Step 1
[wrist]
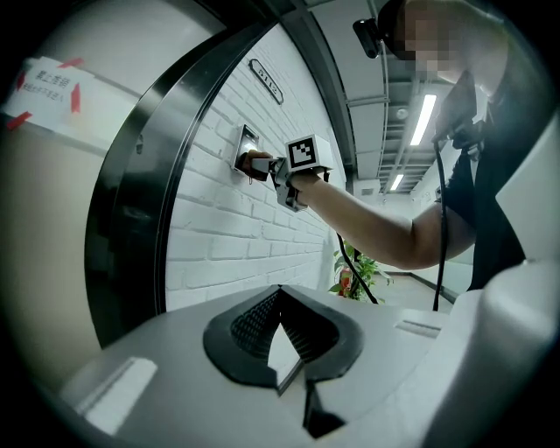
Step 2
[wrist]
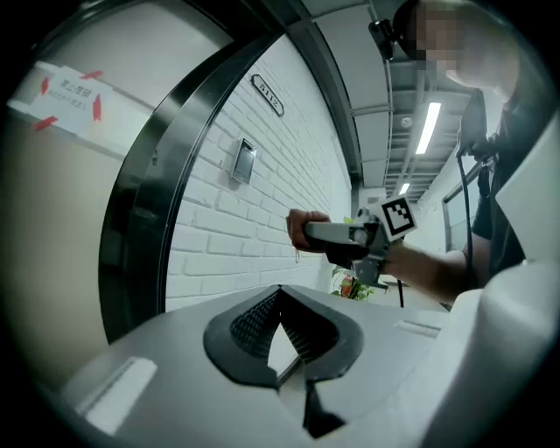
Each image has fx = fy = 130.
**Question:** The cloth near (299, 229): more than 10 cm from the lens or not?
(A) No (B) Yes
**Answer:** B

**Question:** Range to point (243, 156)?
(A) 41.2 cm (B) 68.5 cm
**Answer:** A

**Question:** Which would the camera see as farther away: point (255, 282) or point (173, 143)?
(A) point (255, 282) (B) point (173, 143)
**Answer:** A

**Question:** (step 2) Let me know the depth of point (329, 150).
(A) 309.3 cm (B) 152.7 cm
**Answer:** B

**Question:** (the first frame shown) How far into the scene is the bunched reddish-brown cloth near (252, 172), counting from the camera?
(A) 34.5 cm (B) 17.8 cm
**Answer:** A

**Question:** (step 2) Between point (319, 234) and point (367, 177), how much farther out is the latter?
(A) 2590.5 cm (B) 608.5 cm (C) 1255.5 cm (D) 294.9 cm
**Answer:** D

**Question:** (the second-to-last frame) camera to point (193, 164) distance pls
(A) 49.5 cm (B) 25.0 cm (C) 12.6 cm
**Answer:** B

